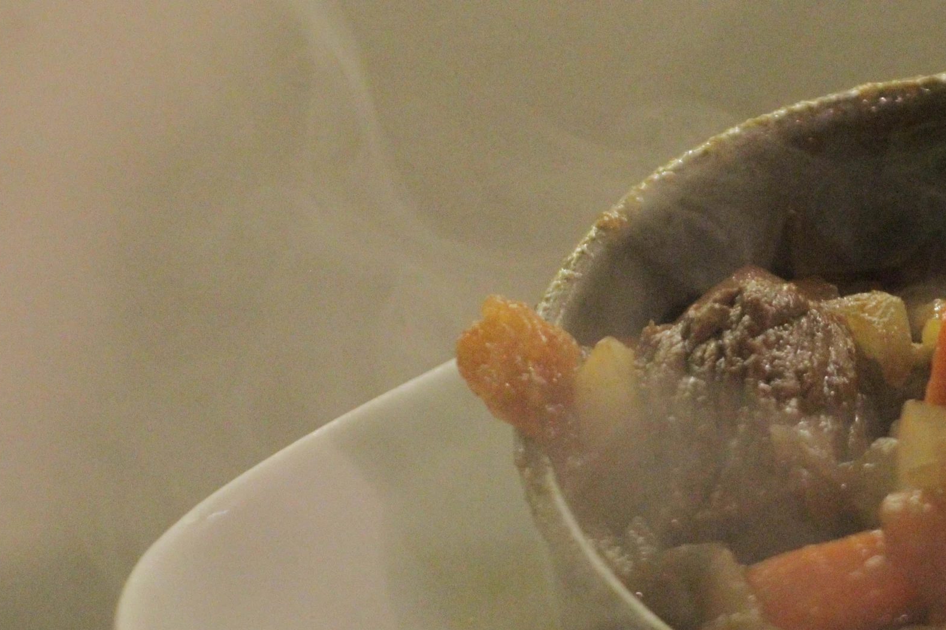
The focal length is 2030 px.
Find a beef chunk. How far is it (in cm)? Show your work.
Pixel: (752, 418)
Edges: (749, 559), (758, 270)
Apparent size = √((758 − 749)² + (559 − 270)²) = 289 px
True size ≈ 3.4 cm
Depth = focal length × true size ÷ apparent size = 2030 × 3.4 ÷ 289 = 23.9 cm
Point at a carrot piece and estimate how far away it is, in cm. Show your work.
Pixel: (832, 591)
Edges: (753, 594), (912, 590)
Apparent size = √((912 − 753)² + (594 − 590)²) = 159 px
True size ≈ 1.7 cm
Depth = focal length × true size ÷ apparent size = 2030 × 1.7 ÷ 159 = 21.7 cm
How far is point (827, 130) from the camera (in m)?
0.275
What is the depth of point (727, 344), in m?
0.247
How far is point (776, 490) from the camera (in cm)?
23.4
